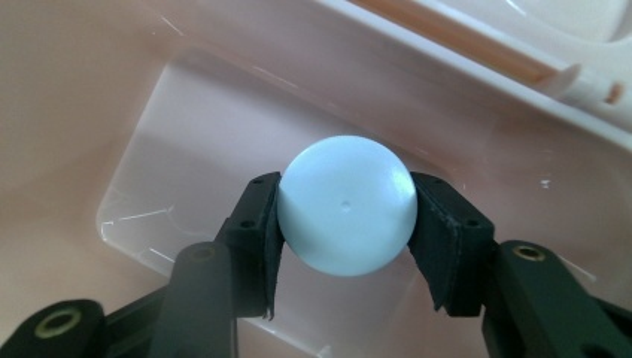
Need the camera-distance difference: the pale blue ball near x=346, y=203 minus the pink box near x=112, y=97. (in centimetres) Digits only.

-9.5

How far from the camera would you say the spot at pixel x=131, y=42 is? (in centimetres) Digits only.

18.6

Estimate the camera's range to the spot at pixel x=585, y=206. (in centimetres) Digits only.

10.3

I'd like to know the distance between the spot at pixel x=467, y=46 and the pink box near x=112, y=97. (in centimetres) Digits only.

18.9

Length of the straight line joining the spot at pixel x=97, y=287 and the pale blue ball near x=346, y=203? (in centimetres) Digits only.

16.5

